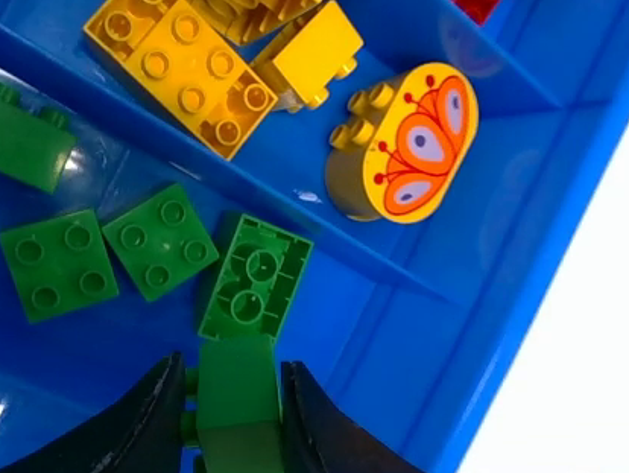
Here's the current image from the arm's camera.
How far across, left or right, is the green brick at <237, 432> from the jaws?
0.2 centimetres right
Give the lateral move that would center the gripper on the yellow bricks at <177, 44>.
2.2 centimetres left
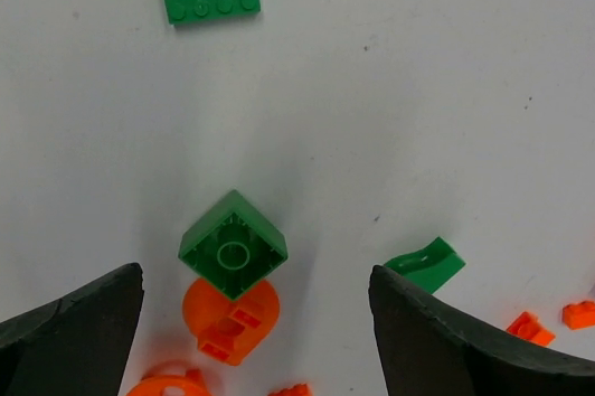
How far across, left or right, is the upturned green square brick at <233, 243> from the jaws?
0.9 centimetres left
